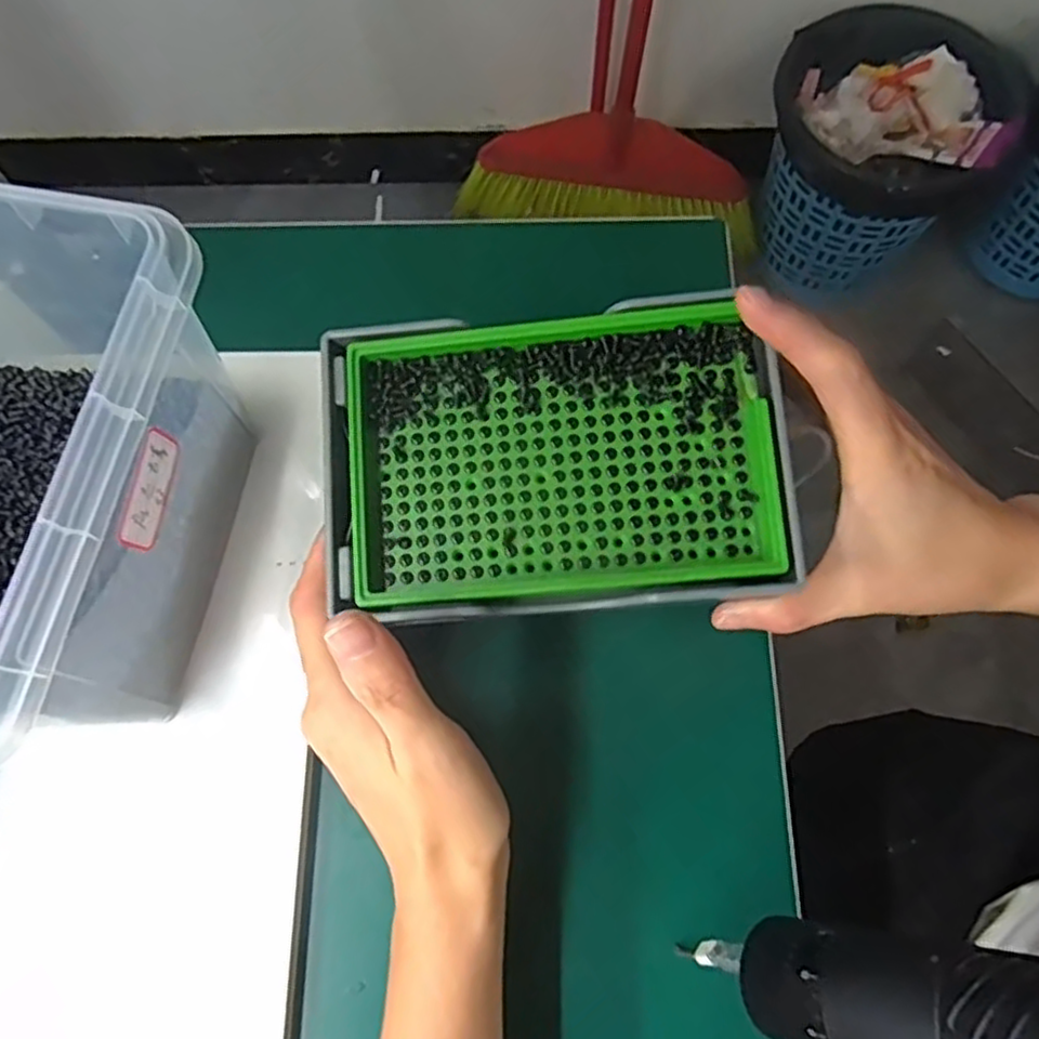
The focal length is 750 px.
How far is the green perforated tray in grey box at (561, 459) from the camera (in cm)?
24.9
